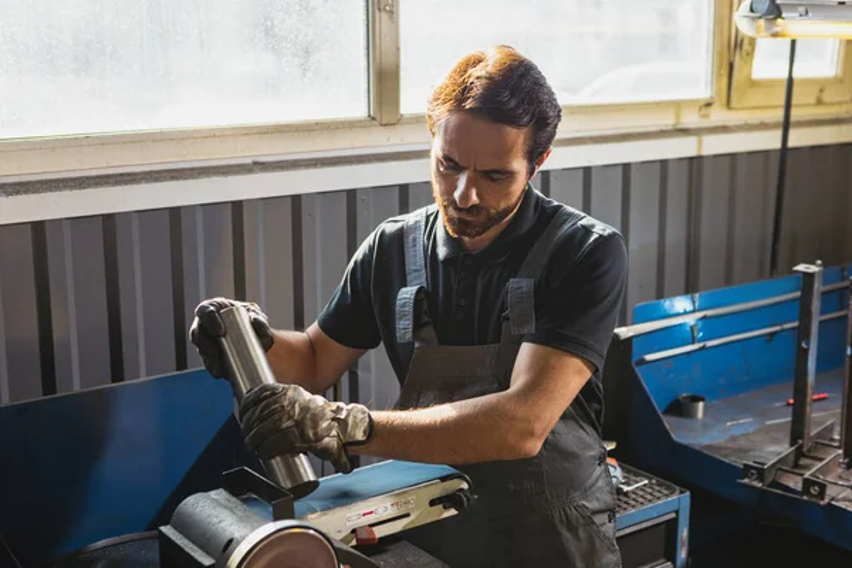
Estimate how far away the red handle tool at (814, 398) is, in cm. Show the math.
Edges: (785, 403), (829, 395)
Physical size across the view ~ 14.0 cm
Size in the image = sqrt((829 - 785)**2 + (403 - 395)**2) = 45 px
Focal length ~ 1090 px
Distance = focal length * physical size / size in the image = 1090 * 14.0 / 45 = 339.1 cm
